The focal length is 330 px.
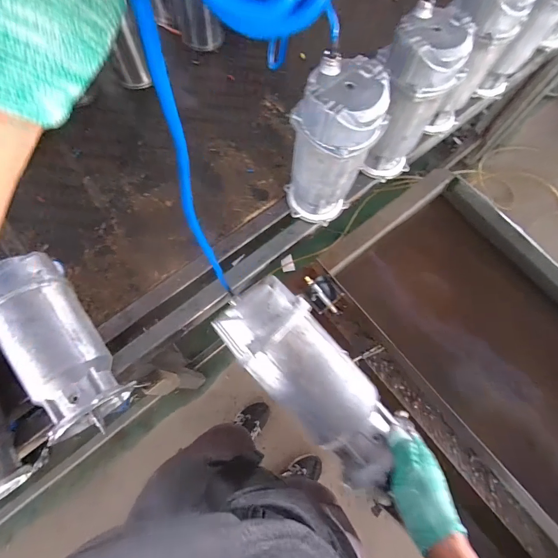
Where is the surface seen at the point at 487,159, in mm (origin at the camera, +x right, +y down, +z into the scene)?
(1192, -683, 1878)

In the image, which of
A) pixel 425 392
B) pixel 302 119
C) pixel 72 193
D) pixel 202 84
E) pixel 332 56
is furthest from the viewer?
pixel 202 84

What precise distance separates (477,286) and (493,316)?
3.69 inches

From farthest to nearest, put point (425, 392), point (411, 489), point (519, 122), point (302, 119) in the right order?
point (519, 122)
point (425, 392)
point (302, 119)
point (411, 489)

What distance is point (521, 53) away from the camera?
78.7 cm

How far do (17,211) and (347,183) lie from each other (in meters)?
0.675

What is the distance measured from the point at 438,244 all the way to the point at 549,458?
56.2cm

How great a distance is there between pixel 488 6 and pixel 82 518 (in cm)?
178.3

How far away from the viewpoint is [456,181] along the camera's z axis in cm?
81.2

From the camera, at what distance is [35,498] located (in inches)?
42.73

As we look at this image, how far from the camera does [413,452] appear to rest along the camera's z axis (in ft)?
1.349

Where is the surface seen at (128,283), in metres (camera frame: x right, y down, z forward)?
(-0.306, 0.008, 0.658)

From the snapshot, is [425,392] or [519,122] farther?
[519,122]

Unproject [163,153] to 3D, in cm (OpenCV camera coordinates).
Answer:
(-27.0, -29.2, 75.6)

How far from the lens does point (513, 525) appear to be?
0.568 meters

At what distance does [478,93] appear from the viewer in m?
0.872

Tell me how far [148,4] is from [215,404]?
4.558 feet

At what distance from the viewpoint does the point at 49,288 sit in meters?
0.532

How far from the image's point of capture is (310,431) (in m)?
0.451

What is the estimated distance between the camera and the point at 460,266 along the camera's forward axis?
0.951 metres

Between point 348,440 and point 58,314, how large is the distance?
1.567ft

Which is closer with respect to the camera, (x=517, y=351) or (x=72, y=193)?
(x=72, y=193)

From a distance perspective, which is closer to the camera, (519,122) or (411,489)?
(411,489)
